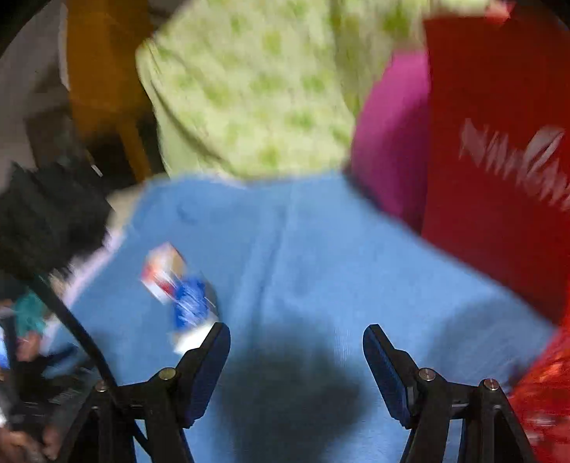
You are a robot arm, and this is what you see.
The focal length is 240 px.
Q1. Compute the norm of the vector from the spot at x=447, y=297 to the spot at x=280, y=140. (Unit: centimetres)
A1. 73.8 centimetres

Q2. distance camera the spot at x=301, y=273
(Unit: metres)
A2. 0.318 metres

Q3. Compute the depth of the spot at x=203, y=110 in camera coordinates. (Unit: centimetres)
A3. 84.4 centimetres

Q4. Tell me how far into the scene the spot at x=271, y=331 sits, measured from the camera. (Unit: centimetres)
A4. 24.7 centimetres

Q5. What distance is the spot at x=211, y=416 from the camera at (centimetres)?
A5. 17.0 centimetres

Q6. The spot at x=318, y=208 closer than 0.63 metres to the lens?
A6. Yes

